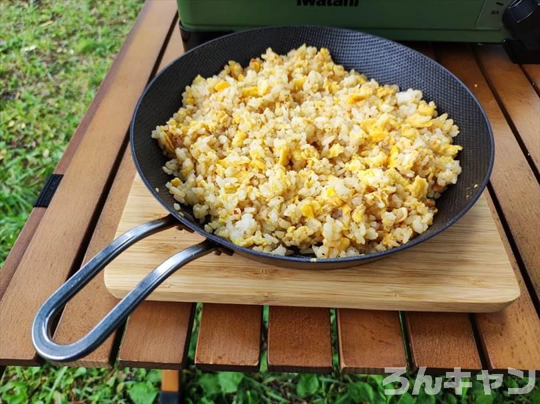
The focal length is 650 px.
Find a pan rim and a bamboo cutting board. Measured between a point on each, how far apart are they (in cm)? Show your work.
Pan rim: pixel (311, 259), depth ≈ 35.8 cm
Bamboo cutting board: pixel (368, 285), depth ≈ 39.3 cm
Difference in the image plane ≈ 4.2 cm
Depth difference = 39.3 − 35.8 = 3.5 cm
Distance = √(difference in the image plane² + depth difference²) = √(4.2² + 3.5²) = 5.5 cm
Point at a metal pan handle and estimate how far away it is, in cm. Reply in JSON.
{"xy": [121, 307], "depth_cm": 32.2}
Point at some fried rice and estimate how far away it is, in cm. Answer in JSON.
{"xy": [307, 157], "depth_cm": 42.1}
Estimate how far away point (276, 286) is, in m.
0.393
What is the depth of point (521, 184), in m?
0.468
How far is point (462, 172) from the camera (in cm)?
42.3
